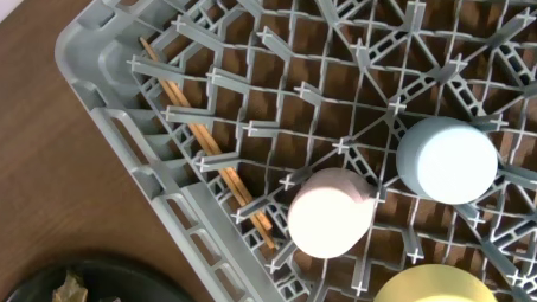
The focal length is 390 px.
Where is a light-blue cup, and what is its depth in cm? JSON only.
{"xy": [447, 156], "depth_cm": 27.6}
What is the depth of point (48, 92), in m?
0.458
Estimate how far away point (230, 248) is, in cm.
38.3
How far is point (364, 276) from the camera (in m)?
0.365
